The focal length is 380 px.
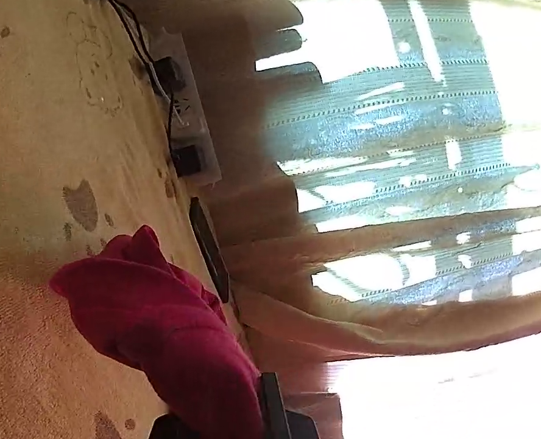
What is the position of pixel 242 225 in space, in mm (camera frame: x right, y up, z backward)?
(-49, -10, -663)

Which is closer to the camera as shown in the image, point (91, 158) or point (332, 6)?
point (91, 158)

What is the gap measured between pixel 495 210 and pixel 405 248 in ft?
0.642

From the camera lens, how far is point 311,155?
2.000ft

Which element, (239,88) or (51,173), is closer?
(51,173)

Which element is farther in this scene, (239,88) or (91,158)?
(239,88)

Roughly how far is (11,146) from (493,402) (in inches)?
41.47

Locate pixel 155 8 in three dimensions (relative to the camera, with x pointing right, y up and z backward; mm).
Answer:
(-166, 339, -501)

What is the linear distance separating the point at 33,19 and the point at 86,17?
109 mm

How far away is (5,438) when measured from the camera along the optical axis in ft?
0.319

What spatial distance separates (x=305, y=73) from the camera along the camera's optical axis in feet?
1.944

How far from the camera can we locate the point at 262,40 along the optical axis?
1.948 ft

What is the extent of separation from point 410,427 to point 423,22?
0.893 meters

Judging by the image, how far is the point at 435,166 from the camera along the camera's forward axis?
0.639 metres

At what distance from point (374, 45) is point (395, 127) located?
5.95 inches

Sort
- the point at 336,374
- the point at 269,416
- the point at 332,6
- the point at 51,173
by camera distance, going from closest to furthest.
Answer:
the point at 269,416, the point at 51,173, the point at 332,6, the point at 336,374

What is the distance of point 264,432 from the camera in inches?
3.31

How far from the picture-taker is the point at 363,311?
2.181 feet

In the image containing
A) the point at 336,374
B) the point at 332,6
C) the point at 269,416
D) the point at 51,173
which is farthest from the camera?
the point at 336,374

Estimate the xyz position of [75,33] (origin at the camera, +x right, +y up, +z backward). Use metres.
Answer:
(-0.157, 0.167, -0.260)

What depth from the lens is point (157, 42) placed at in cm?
50.5

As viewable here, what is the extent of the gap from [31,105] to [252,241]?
50.3 cm

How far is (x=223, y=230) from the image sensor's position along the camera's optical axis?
662mm
